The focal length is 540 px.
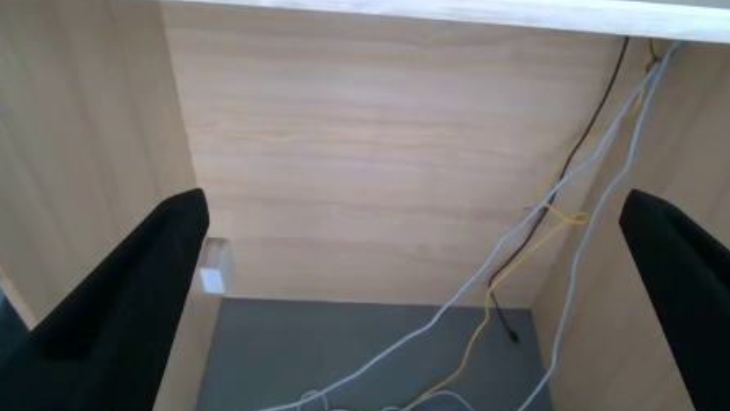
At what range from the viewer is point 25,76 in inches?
18.56

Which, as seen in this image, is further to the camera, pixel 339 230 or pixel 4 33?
pixel 339 230

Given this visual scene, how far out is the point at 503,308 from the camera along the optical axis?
1211 millimetres

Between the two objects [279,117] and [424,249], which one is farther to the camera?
[424,249]

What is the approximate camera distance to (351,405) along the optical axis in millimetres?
1050

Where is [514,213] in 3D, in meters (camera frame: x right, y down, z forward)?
(0.284, 0.018, 1.015)

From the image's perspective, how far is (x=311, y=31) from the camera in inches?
30.00

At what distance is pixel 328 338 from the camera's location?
1135 millimetres

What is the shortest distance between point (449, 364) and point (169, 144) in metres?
0.704

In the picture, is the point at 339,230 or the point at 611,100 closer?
the point at 611,100

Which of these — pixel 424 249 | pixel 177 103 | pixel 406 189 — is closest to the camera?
pixel 177 103

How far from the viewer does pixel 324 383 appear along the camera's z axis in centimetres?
107.3

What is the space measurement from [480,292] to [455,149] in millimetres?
403

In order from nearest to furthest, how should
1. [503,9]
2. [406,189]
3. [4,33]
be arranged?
[503,9]
[4,33]
[406,189]

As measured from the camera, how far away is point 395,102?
2.770 ft

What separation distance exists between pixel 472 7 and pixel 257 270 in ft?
3.043

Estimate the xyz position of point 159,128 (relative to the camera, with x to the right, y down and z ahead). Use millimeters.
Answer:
(-287, -106, 760)

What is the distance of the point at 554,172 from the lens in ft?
3.109

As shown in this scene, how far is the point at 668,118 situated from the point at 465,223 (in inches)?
15.86

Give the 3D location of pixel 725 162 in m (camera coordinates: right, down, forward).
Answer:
(0.434, -0.051, 0.634)

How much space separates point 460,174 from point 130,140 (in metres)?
0.535

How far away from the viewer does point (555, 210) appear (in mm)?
995

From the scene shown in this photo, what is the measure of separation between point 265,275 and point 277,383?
22.1cm
